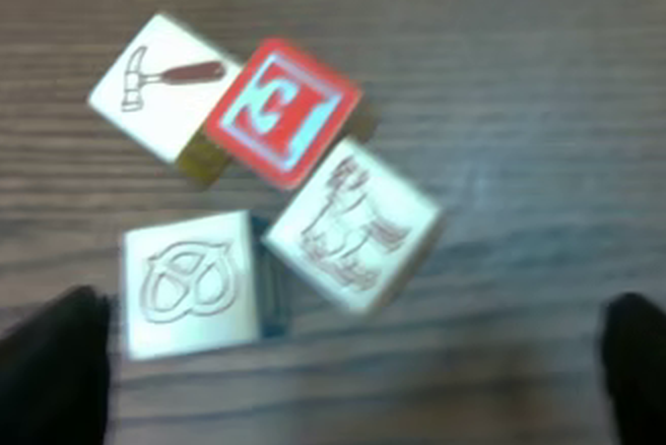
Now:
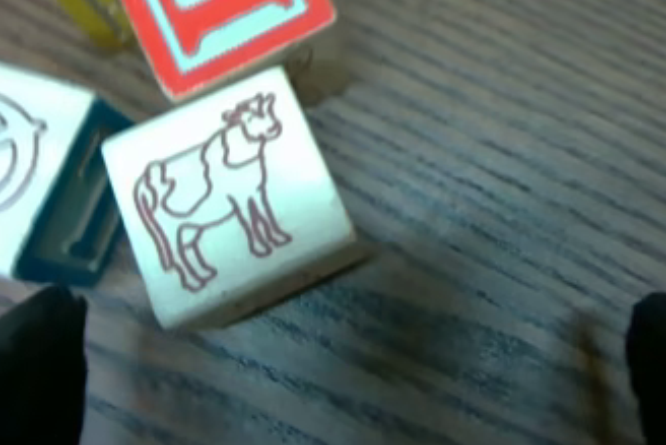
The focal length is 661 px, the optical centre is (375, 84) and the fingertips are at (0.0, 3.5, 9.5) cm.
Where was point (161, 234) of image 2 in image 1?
[332, 268]
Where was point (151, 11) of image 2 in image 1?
[246, 145]
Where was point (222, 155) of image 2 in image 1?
[340, 206]
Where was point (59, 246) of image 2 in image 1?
[268, 313]
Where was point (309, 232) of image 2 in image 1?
[416, 221]
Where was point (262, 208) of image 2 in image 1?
[381, 223]
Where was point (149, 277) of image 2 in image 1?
[339, 294]
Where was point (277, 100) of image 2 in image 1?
[355, 158]
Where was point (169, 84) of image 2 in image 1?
[283, 182]
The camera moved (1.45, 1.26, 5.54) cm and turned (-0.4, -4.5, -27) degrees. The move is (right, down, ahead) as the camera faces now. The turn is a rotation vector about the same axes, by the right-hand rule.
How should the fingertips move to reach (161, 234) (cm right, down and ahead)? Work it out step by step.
Match in image 1: (332, 268)
Lens distortion: small
Corrected for the turn = (332, 268) rotated by (0.4, 4.5, 27) degrees = (305, 235)
Parallax in x = 305 - 161 = 144 px
Pixels from centre = 305 - 375 = -70 px
Depth = (focal length · move right - pixels from centre · move ahead) / parallax = (661 · 1.45 - (-70) · 5.54) / 144 = (958.45 - (-387.8)) / 144 = 1346.25 / 144 = 9.3 cm
Right of the camera = (x - centre x) · depth / focal length = (161 - 375) · 9.3 / 661 = -3.0 cm
Down from the camera = (y - centre y) · depth / focal length = (234 - 84) · 9.3 / 661 = 2.1 cm
From the fingertips = (right, down, depth) - fingertips = (-3.0, 2.1, 9.3) - (0.0, 3.5, 9.5) = (-3.0, -1.4, -0.2) cm
If I closed now, would that point be between the fingertips? maybe
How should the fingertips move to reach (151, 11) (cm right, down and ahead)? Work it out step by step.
Match in image 1: (246, 145)
Lens distortion: small
Corrected for the turn = (246, 145) rotated by (0.4, 4.5, 27) degrees = (285, 87)
Parallax in x = 285 - 151 = 134 px
Pixels from centre = 285 - 375 = -90 px
Depth = (focal length · move right - pixels from centre · move ahead) / parallax = (661 · 1.45 - (-90) · 5.54) / 134 = (958.45 - (-498.6)) / 134 = 1457.05 / 134 = 10.9 cm
Right of the camera = (x - centre x) · depth / focal length = (151 - 375) · 10.9 / 661 = -3.7 cm
Down from the camera = (y - centre y) · depth / focal length = (11 - 84) · 10.9 / 661 = -1.2 cm
From the fingertips = (right, down, depth) - fingertips = (-3.7, -1.2, 10.9) - (0.0, 3.5, 9.5) = (-3.7, -4.7, 1.4) cm
If I closed now, would that point be between the fingertips? no
